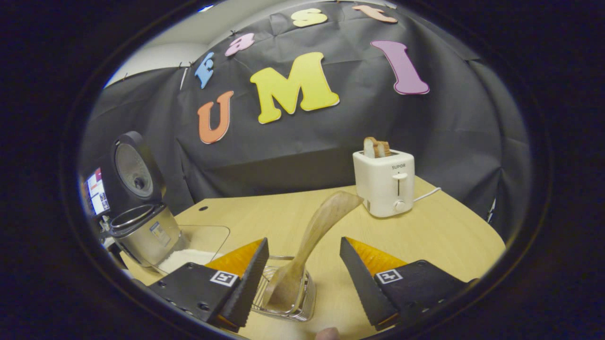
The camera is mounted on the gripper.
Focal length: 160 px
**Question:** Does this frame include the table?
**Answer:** yep

